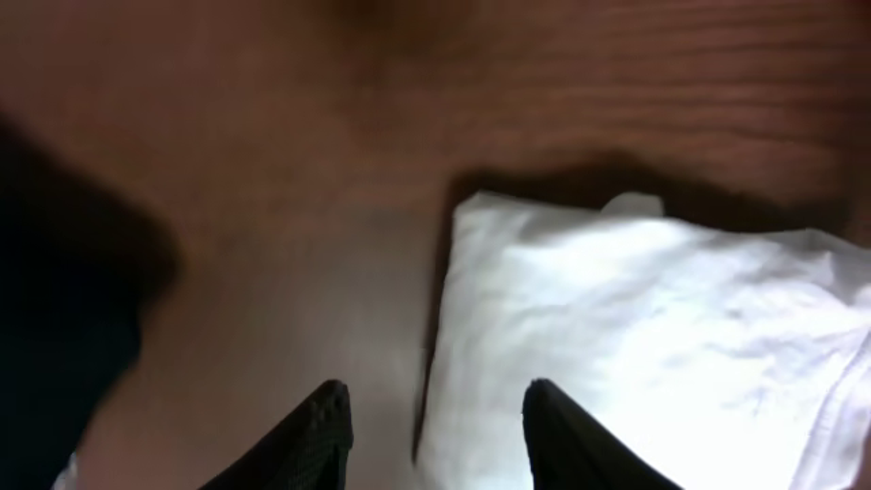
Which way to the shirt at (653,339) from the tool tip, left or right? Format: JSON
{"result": "right"}
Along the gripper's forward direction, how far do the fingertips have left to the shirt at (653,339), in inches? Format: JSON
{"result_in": 3.4}
